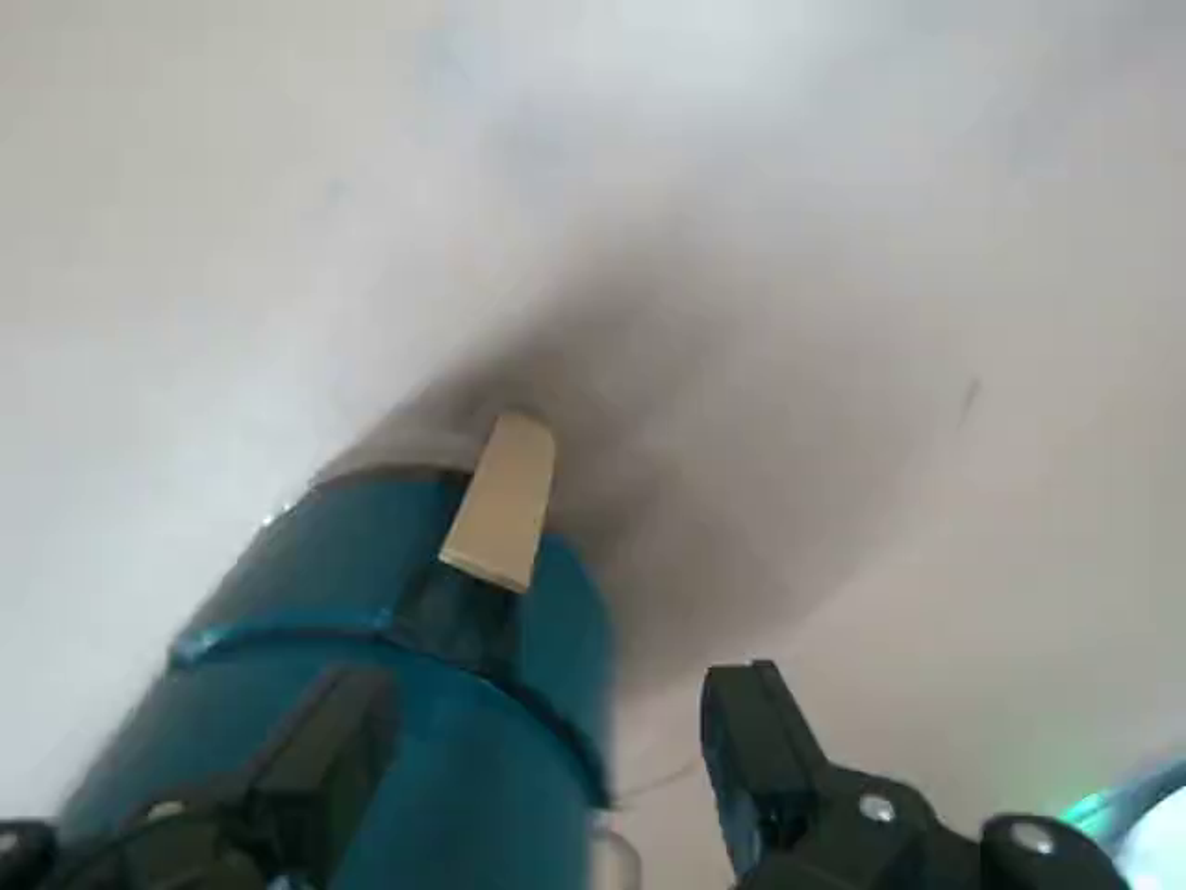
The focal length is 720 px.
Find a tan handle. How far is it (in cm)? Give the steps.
Location: (503, 490)
Opposite edges: (470, 482), (545, 514)
Apparent span = √((545 − 470)² + (514 − 482)²) = 82 px
Real span ≈ 3.5 cm
Depth = focal length × real span ÷ apparent span = 720 × 3.5 ÷ 82 = 30.7 cm
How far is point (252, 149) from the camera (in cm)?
33.0
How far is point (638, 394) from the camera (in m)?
0.377
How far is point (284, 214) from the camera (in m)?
0.342
